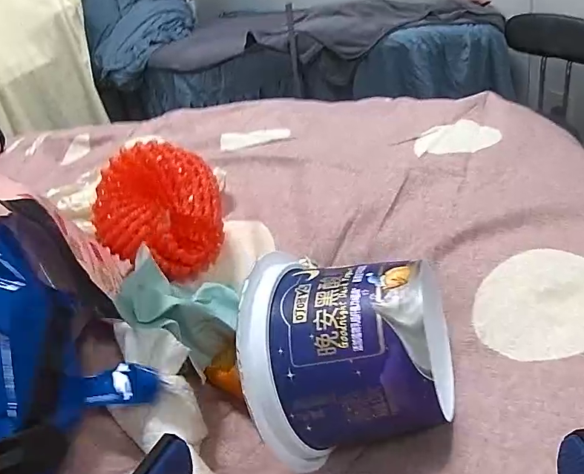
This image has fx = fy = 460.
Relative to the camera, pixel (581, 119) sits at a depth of 112.4 cm.
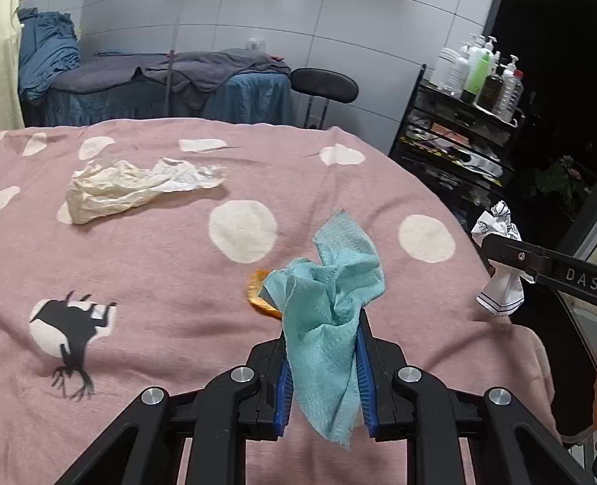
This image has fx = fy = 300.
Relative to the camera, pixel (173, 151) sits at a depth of 36.8 cm.
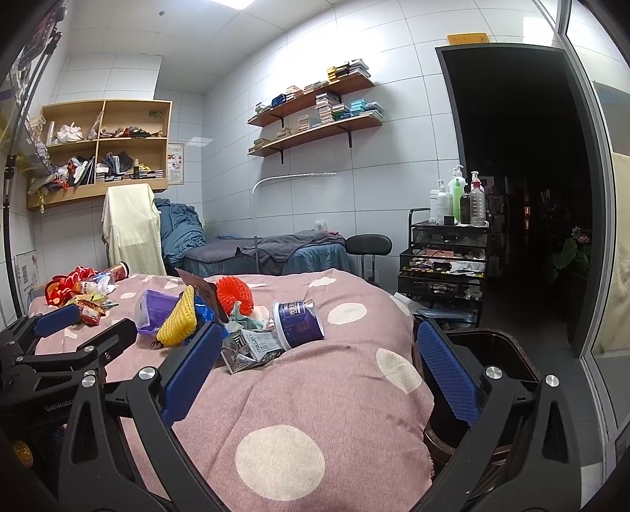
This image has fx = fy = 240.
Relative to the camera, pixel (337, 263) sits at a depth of 147.4 cm.
